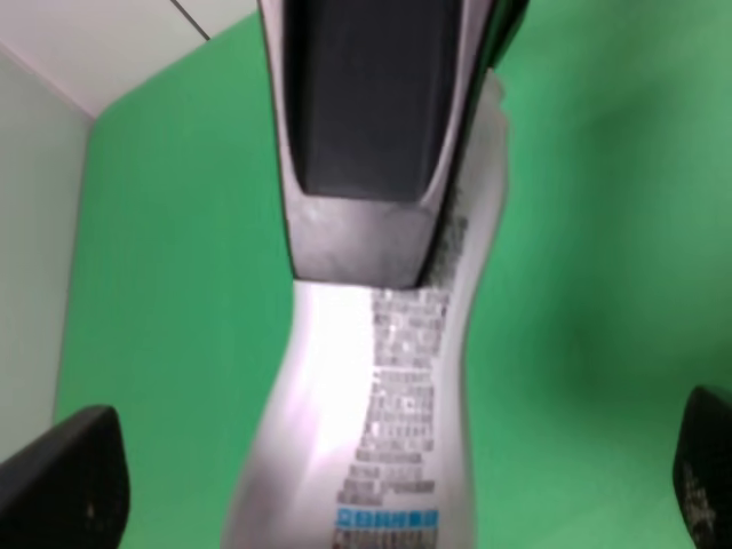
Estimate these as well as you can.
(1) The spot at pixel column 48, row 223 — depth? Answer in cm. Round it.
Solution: Around 62 cm.
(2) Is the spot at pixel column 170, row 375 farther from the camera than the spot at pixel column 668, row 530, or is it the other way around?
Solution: The spot at pixel column 170, row 375.
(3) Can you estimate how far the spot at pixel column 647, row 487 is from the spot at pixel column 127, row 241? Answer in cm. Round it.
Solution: Around 47 cm.
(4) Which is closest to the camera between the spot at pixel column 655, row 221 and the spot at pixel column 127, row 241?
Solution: The spot at pixel column 655, row 221.
